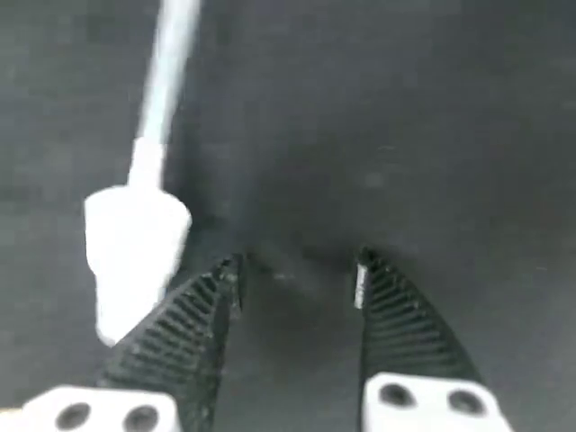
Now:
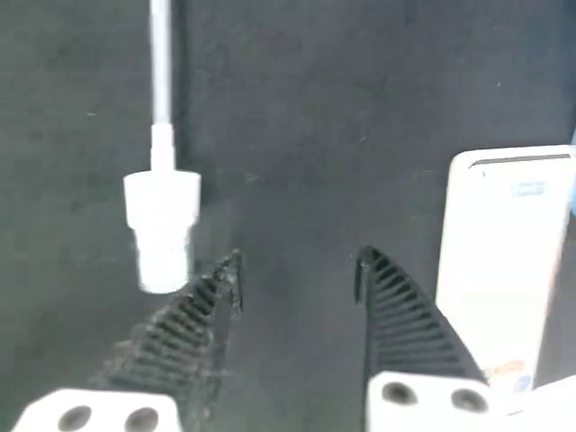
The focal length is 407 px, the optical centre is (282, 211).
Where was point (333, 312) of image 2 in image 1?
[490, 348]
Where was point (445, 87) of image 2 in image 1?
out of view
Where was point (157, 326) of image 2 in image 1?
on the gripper
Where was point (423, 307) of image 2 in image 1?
on the gripper
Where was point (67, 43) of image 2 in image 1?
[117, 21]
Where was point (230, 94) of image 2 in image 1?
[344, 64]
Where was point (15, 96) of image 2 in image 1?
[67, 102]
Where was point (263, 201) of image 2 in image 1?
[392, 210]
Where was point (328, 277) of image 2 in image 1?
[486, 306]
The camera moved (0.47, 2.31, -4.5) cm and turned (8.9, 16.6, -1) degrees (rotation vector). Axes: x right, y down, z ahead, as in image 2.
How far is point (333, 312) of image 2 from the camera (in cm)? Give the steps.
In image 1: (490, 348)
Lens distortion: small
With the camera's turn undone = (490, 348) rotated by (-8.9, -16.6, 1) degrees = (363, 408)
Parallax in y = 408 - 312 = 96 px
Pixels from centre = 408 - 211 = 197 px
Depth = (focal length * move down - pixels from centre * move ahead) / parallax = (407 * 2.31 - 197 * (-4.5)) / 96 = (940.17 - (-886.5)) / 96 = 1826.67 / 96 = 19.0 cm
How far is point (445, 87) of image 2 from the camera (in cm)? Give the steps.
In image 1: out of view, so can't triangulate
Depth ~ 18.1 cm
